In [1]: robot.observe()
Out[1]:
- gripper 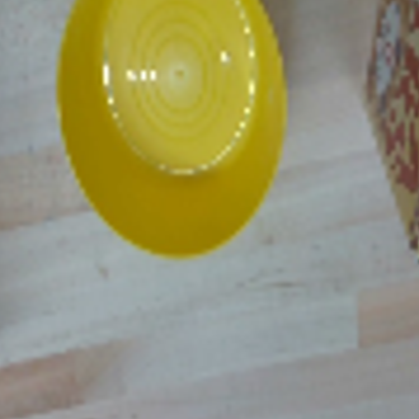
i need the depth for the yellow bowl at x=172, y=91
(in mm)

359

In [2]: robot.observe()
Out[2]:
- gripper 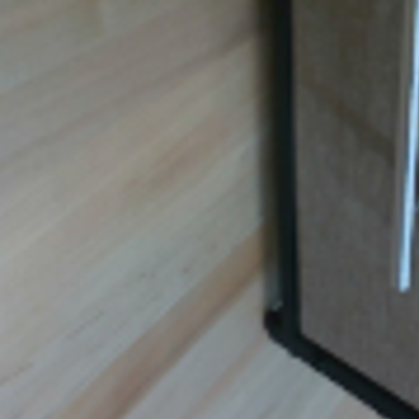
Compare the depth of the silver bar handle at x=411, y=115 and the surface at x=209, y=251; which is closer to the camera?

silver bar handle at x=411, y=115

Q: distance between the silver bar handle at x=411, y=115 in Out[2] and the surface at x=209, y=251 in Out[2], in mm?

168

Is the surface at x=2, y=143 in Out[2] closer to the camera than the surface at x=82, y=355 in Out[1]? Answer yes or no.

yes

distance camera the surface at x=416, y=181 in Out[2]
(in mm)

334

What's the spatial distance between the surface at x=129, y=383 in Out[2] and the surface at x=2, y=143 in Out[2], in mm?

149

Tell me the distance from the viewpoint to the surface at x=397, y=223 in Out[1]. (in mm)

370

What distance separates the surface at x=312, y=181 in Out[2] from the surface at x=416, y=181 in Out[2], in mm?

80

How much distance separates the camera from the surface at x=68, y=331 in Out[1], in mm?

406

